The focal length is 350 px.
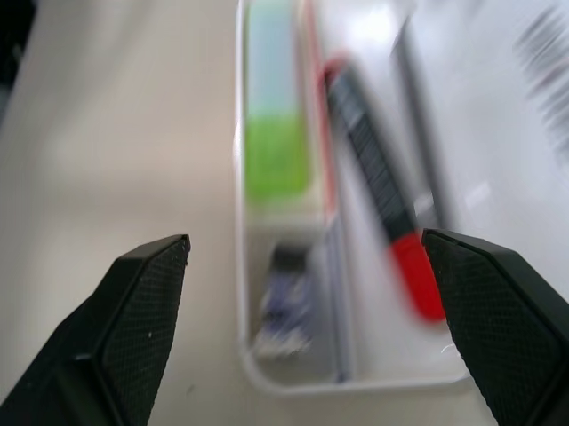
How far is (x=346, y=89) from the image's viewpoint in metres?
0.160

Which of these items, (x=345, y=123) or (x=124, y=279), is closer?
(x=124, y=279)

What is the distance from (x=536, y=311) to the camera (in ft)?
0.197

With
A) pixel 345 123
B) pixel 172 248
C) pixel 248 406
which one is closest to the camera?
pixel 172 248

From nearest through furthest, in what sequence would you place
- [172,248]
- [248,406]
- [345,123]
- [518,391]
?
[518,391] < [172,248] < [248,406] < [345,123]

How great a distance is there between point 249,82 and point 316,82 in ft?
0.104

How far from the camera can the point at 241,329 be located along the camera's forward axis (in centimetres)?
12.9

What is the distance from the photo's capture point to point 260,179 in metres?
0.150

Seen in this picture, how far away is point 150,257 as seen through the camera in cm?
7.5

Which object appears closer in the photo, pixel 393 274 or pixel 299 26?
pixel 393 274

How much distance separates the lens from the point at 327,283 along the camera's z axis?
0.448 feet

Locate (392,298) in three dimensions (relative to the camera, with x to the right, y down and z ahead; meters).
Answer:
(0.044, 0.034, 0.136)

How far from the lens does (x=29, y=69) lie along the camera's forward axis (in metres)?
0.178

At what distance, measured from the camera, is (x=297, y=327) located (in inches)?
5.02

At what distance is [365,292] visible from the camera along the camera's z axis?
5.37 inches

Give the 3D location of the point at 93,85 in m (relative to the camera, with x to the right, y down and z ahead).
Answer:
(-0.092, -0.063, 0.172)

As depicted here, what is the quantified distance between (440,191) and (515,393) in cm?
9.7

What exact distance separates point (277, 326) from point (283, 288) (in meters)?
0.014

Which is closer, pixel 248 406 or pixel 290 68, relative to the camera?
pixel 248 406

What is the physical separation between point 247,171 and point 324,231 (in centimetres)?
4.2

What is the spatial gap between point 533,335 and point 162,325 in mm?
73

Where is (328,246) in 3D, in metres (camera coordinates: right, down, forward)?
(0.020, 0.013, 0.141)
